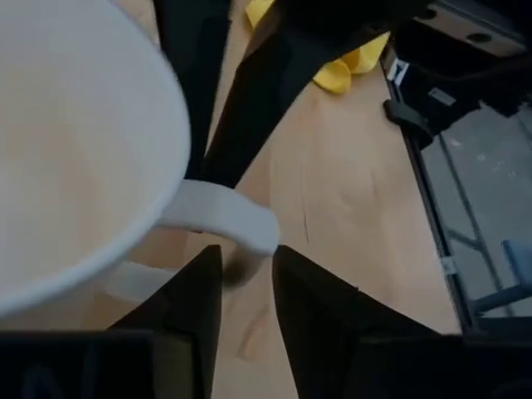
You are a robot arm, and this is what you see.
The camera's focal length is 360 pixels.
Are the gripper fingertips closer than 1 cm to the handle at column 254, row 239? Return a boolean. False
